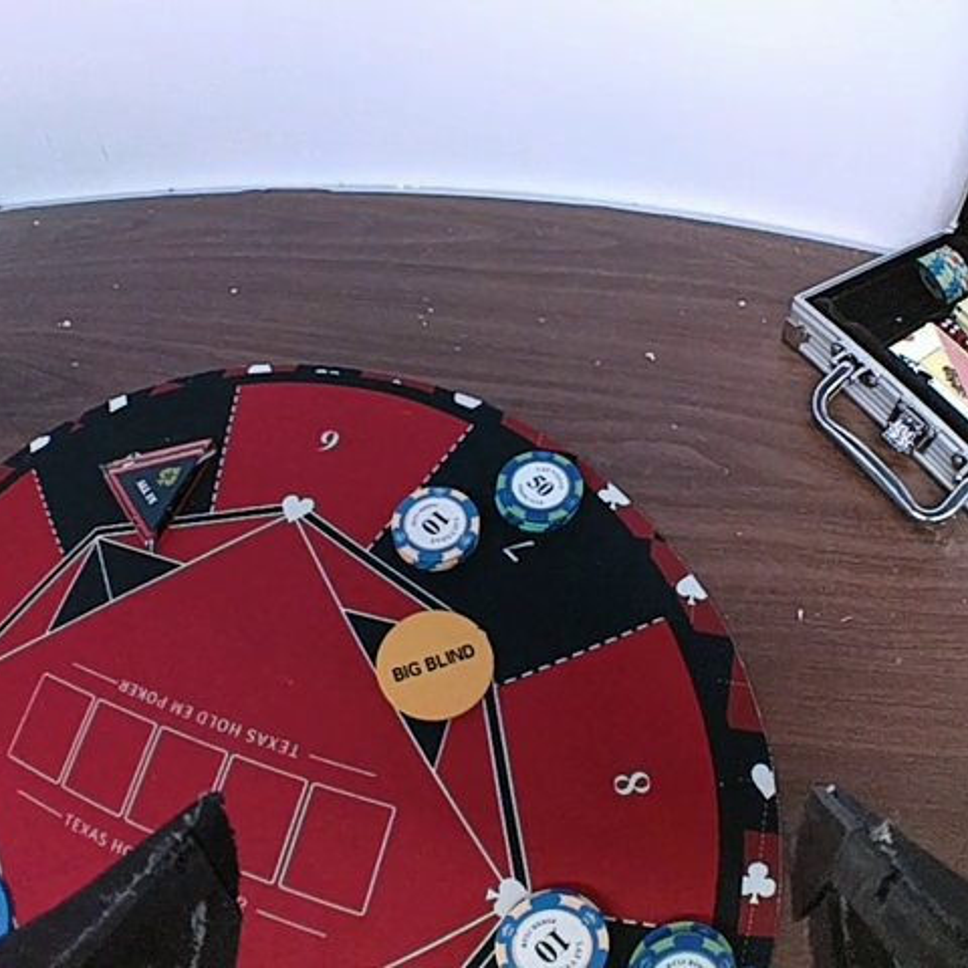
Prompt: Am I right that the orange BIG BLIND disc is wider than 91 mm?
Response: No

